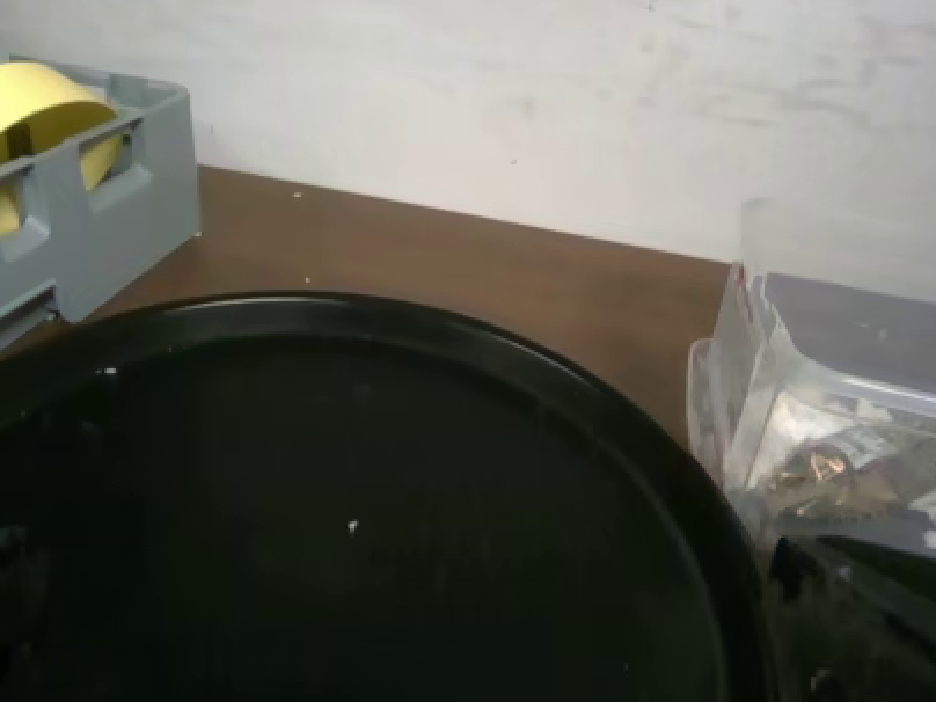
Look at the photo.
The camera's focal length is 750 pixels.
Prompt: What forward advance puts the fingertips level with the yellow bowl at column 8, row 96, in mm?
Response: 338 millimetres

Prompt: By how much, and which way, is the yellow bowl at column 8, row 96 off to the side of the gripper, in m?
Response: 0.215 metres left

